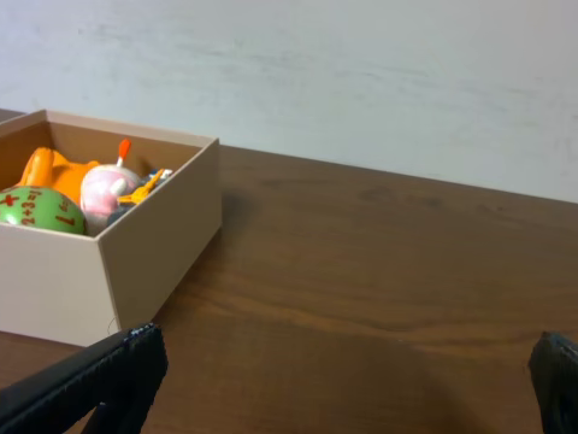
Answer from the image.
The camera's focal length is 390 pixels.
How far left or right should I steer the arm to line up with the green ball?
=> left: 213 millimetres
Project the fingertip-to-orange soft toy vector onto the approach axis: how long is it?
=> 272 millimetres
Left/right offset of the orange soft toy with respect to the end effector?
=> left: 271 millimetres
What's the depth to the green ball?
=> 266 millimetres
